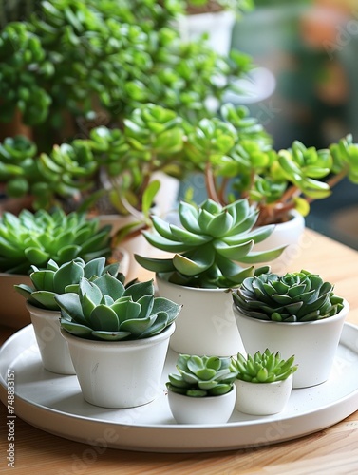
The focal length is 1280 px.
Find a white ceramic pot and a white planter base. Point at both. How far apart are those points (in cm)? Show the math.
White ceramic pot: pixel (296, 343), depth ≈ 101.7 cm
White planter base: pixel (120, 369), depth ≈ 98.1 cm
Difference in the image plane ≈ 14.0 cm
Depth difference = 101.7 − 98.1 = 3.6 cm
Distance = √(difference in the image plane² + depth difference²) = √(14.0² + 3.6²) = 14.5 cm
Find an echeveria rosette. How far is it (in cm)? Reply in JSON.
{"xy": [209, 245], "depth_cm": 110.4}
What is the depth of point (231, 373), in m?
0.97
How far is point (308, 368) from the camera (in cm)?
103.5
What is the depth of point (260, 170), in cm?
133.4
